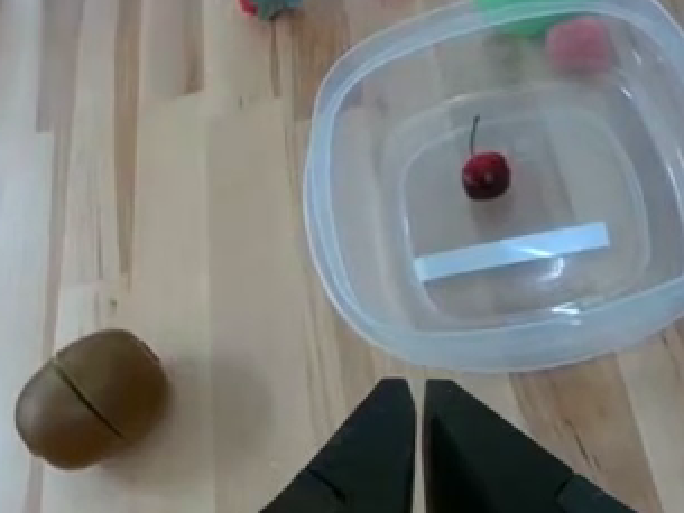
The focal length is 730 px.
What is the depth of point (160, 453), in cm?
33.2
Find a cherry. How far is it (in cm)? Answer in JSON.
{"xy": [483, 171], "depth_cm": 33.7}
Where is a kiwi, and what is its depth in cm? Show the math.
Pixel: (95, 395)
Edges: (23, 440), (157, 359)
Span in pixels = sqrt((157 - 23)**2 + (440 - 359)**2) = 157 px
Physical span ~ 6.3 cm
Distance from the camera = focal length * physical span / span in pixels = 730 * 6.3 / 157 = 29.3 cm
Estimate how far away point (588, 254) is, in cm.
32.2
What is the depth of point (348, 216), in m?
0.365
